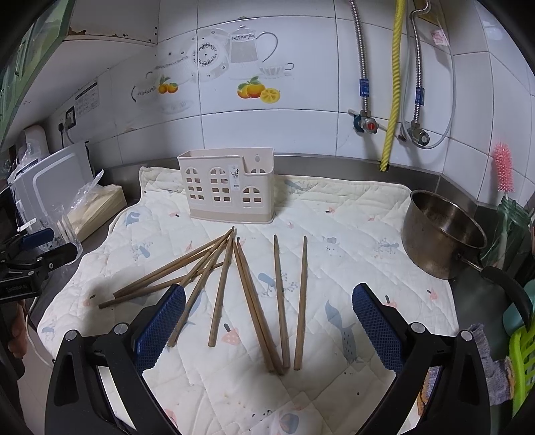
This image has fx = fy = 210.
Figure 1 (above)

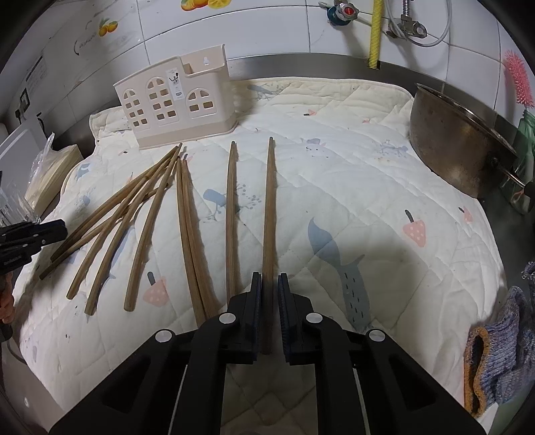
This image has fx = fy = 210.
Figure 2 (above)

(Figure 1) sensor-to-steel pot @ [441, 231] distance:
0.230 m.
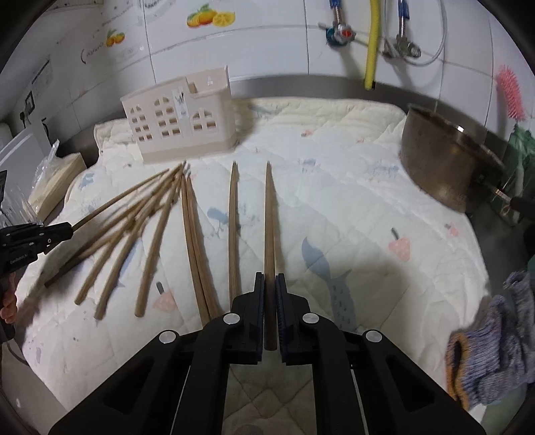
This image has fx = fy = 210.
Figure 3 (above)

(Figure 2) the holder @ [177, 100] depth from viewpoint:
0.238 m.
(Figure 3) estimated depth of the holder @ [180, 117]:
0.265 m.
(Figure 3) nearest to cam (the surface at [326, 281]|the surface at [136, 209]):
The surface at [326, 281].
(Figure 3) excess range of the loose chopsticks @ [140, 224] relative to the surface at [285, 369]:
0.103 m.
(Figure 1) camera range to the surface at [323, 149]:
0.450 m.
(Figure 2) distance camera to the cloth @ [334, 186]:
0.184 m.
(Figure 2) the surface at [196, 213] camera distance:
0.179 m.
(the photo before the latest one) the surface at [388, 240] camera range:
0.138 m.
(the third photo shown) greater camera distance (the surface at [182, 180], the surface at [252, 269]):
The surface at [182, 180].
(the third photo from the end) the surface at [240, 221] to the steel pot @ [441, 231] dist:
0.374 m.
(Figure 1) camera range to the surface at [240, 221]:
0.423 m.
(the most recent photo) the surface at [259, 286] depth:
0.108 m.
